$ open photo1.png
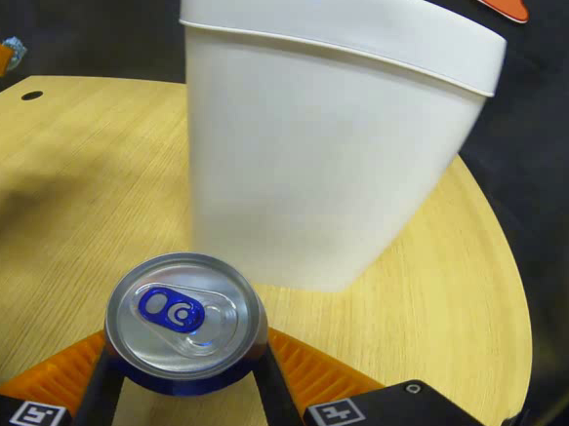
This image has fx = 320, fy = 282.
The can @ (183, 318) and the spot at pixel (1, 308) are 0.22 m apart.
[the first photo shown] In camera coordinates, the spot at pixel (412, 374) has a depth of 0.24 m.
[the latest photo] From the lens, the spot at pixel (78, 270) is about 0.24 m away.
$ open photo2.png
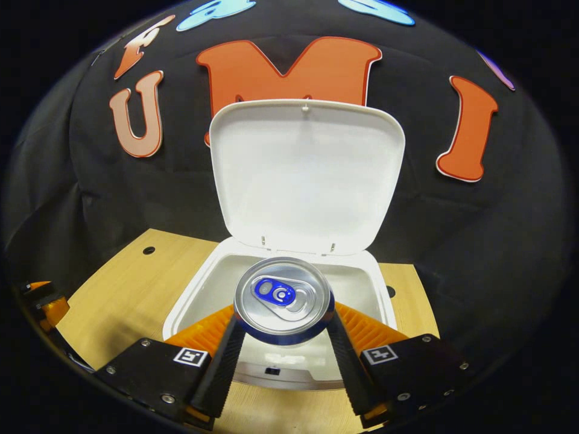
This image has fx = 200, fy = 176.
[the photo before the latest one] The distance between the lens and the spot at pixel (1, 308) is 0.18 m.
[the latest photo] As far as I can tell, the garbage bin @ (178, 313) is 0.13 m from the camera.
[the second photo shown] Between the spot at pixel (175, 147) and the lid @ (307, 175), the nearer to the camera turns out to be the lid @ (307, 175).
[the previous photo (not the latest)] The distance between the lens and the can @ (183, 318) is 0.11 m.
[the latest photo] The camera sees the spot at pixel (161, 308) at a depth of 0.38 m.
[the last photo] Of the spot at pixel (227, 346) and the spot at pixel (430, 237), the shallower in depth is the spot at pixel (227, 346).
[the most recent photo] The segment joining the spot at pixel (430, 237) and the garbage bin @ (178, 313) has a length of 0.58 m.
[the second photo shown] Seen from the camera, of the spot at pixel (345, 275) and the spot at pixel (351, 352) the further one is the spot at pixel (345, 275).
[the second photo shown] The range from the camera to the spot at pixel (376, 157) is 0.16 m.
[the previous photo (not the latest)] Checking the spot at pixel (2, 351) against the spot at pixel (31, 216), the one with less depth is the spot at pixel (2, 351).
